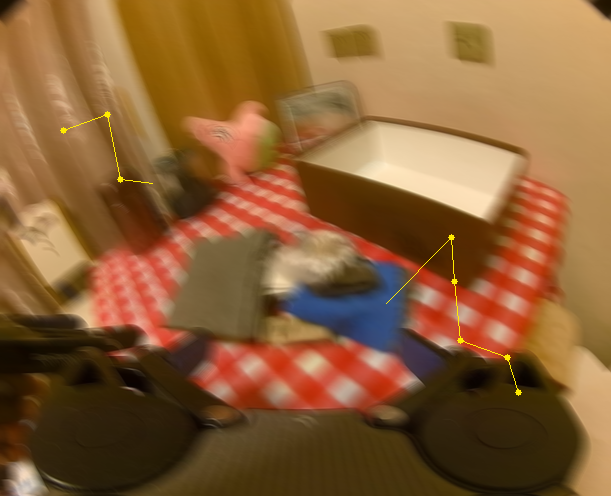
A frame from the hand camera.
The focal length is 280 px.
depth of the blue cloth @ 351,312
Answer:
Roughly 31.9 cm
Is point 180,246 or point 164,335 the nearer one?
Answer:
Point 164,335
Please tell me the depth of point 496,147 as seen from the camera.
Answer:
Roughly 37.9 cm
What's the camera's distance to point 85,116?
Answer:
Roughly 93.8 cm
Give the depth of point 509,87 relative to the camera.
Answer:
Roughly 38.3 cm
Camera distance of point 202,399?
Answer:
Roughly 6.1 cm
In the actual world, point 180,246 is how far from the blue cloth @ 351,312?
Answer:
Roughly 43.1 cm
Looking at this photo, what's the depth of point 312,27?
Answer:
Roughly 63.7 cm
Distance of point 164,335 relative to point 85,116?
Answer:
Roughly 129.6 cm
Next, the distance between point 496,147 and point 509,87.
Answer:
Roughly 17.9 cm
